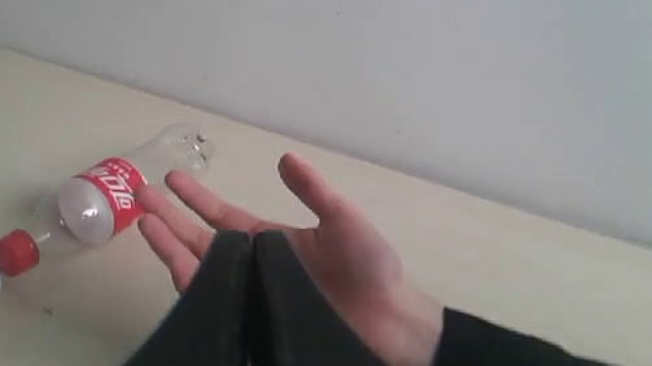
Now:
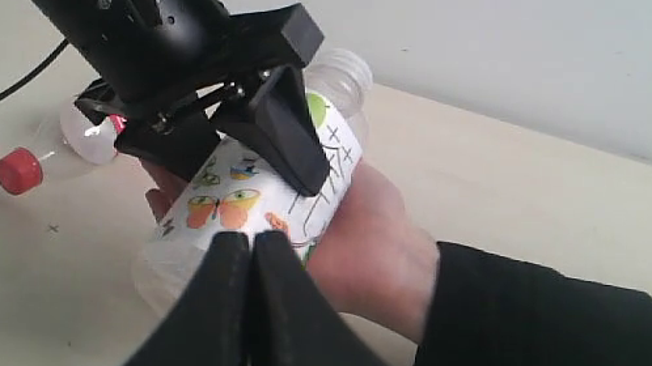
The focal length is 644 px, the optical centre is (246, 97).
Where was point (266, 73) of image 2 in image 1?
moved
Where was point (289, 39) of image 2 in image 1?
moved
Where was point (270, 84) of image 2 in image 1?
moved
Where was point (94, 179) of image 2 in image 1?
[91, 261]
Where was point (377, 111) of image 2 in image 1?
[373, 191]
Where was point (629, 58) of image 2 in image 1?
[617, 140]
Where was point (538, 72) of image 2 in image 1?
[530, 153]
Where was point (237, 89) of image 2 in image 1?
moved
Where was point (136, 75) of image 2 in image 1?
moved
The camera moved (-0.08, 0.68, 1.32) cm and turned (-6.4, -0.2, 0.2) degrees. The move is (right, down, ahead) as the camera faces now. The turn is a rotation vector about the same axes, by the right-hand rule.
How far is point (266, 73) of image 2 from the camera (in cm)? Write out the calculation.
In image 1: it moved, so can't triangulate
Depth by eye ≈ 25.5 cm
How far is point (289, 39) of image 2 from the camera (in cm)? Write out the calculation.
In image 1: it moved, so can't triangulate
Depth by eye ≈ 24.1 cm
